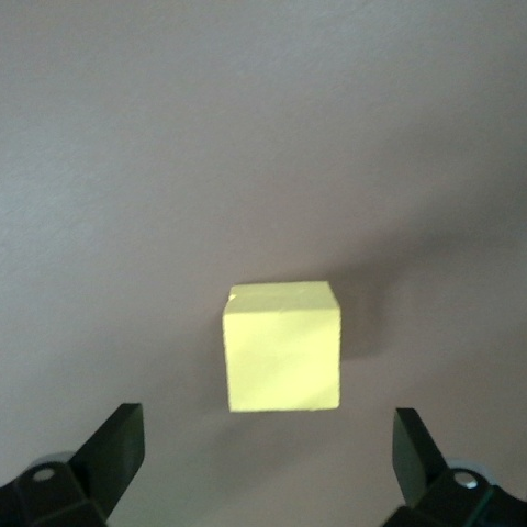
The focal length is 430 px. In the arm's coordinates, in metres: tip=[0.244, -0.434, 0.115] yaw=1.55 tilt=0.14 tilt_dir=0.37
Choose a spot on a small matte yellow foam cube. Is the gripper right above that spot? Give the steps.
Small matte yellow foam cube: at (281, 326)
Going straight down, the gripper lands at: (269, 359)
Gap right in the image ≈ 0.007 m
Gap up in the image ≈ 0.018 m
Image right, in the arm's axes = (cos(yaw), sin(yaw)) = (cos(1.55), sin(1.55)) = (0.021, 1.000)
Image up, in the arm's axes = (-sin(yaw), cos(yaw)) = (-1.000, 0.021)
Move = gap right * image right + gap up * image up = 0.007 * (0.021, 1.000) + 0.018 * (-1.000, 0.021) = (-0.018, 0.007) m
Target = tip + move = (0.244, -0.434) + (-0.018, 0.007) = (0.226, -0.427) m
Length of the move = sqrt((-0.018)^2 + 0.007^2) = 0.019 m
Lined up (within 0.02 m)? 0.019 < 0.02, so yes
